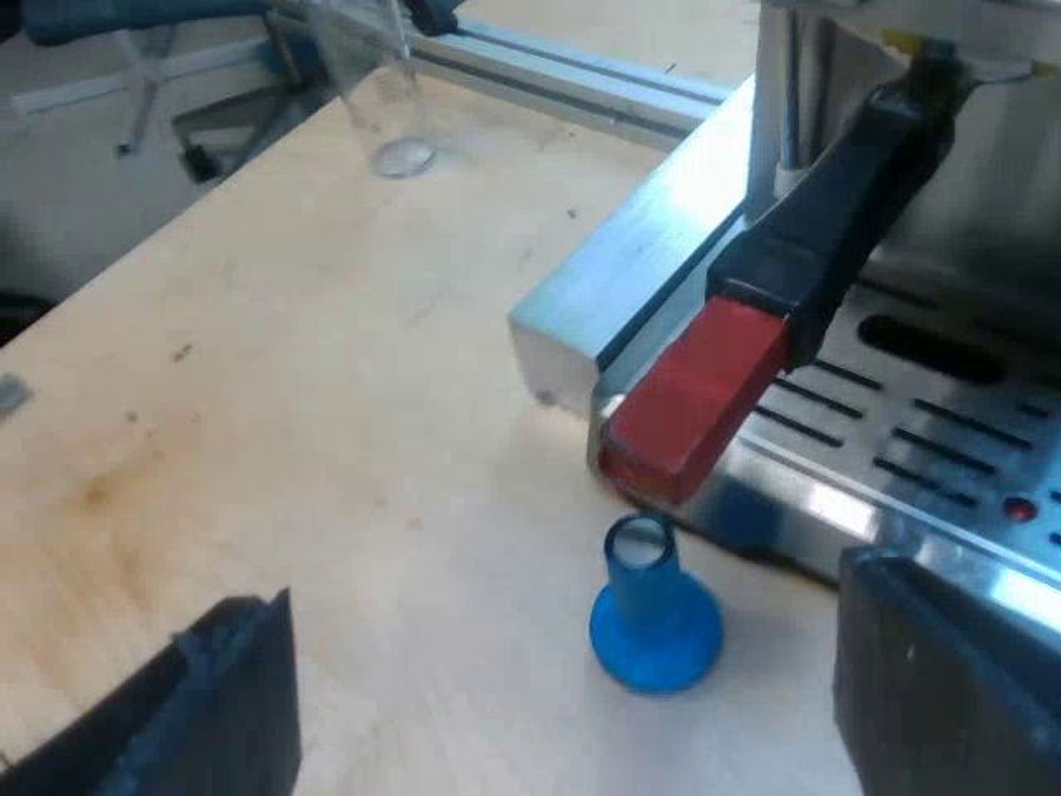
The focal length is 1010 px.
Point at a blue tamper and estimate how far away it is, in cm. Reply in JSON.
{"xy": [655, 622], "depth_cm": 35.4}
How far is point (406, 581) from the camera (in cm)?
42.6
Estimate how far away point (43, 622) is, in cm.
44.8
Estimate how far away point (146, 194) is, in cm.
187.5
